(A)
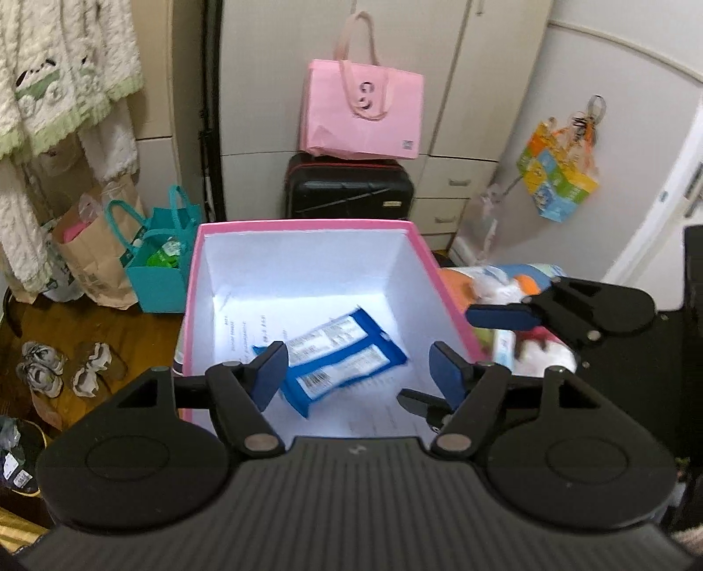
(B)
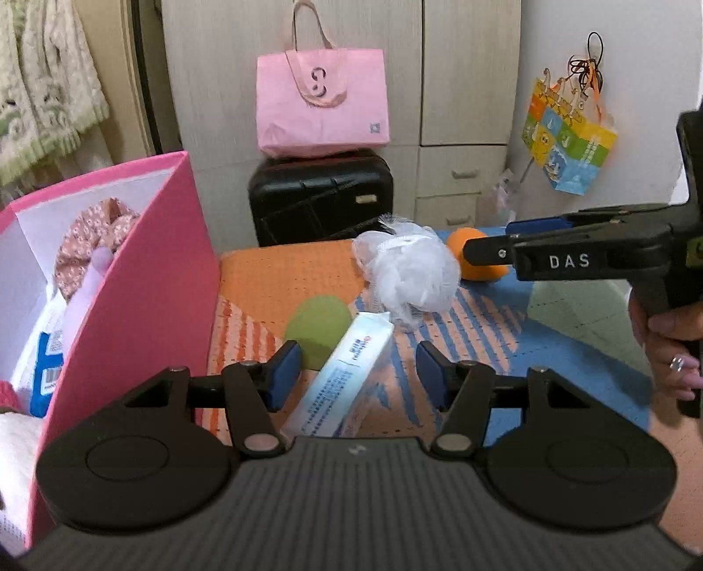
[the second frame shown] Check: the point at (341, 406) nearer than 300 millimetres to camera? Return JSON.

{"value": true}

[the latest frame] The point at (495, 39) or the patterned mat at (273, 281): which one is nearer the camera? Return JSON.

{"value": "patterned mat at (273, 281)"}

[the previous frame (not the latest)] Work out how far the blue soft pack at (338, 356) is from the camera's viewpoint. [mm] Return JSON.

{"value_mm": 305}

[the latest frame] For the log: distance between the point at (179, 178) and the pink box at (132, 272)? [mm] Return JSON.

{"value_mm": 86}

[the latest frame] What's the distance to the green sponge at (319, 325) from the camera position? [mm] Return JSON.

{"value_mm": 178}

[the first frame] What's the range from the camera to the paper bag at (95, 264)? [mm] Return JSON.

{"value_mm": 713}

